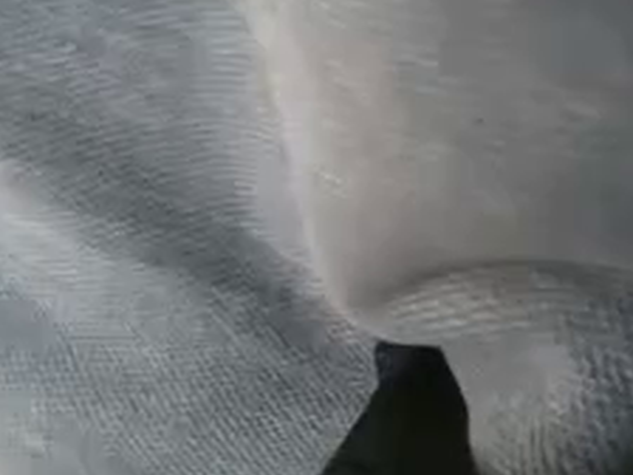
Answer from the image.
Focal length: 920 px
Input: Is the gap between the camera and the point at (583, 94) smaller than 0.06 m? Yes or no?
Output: No
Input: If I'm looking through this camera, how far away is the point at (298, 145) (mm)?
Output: About 114 mm
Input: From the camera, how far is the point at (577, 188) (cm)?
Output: About 9.8 cm
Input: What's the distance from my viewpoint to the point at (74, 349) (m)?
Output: About 0.135 m
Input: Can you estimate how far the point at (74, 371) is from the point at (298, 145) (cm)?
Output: About 5.0 cm
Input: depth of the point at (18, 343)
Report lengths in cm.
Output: About 14.0 cm
